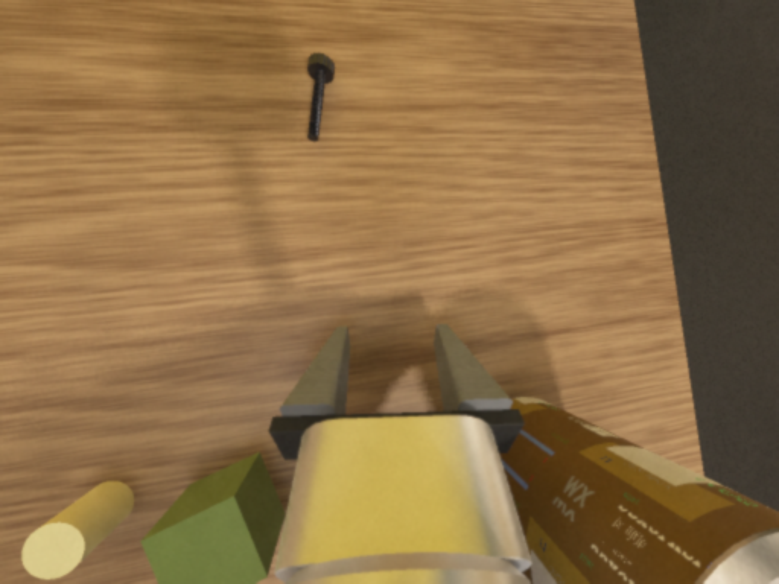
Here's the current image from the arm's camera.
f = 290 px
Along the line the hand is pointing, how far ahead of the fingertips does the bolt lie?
0.093 m
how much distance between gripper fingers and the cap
0.147 m
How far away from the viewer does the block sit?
0.113 m
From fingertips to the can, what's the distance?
0.102 m
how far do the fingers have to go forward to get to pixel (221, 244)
0.035 m
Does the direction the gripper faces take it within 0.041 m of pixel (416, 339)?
Yes
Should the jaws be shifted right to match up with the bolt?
No
